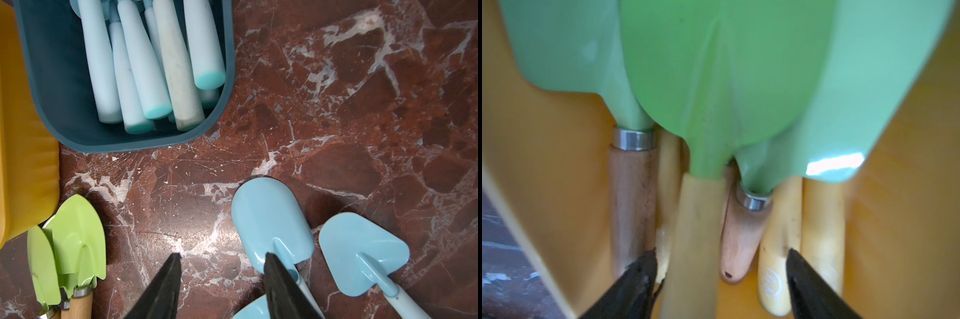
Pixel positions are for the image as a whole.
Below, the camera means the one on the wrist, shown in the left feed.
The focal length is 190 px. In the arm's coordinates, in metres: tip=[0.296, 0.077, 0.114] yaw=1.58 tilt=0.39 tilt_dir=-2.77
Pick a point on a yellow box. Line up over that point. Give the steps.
Yellow box: pixel (26, 160)
Going straight down, the gripper lands at: (238, 195)
Offset right in the image ≈ -0.216 m
Offset up in the image ≈ 0.035 m
Image right, in the arm's axes = (cos(yaw), sin(yaw)) = (cos(1.58), sin(1.58)) = (-0.009, 1.000)
Image up, in the arm's axes = (-sin(yaw), cos(yaw)) = (-1.000, -0.009)
Move = offset right × image right + offset up × image up = -0.216 × (-0.009, 1.000) + 0.035 × (-1.000, -0.009) = (-0.033, -0.216) m
New position = tip + move = (0.296, 0.077) + (-0.033, -0.216) = (0.263, -0.139) m
Distance to move = √((-0.033)² + (-0.216)²) = 0.219 m
Lined up to begin with (within 0.02 m)? 0.219 ≥ 0.02, so no
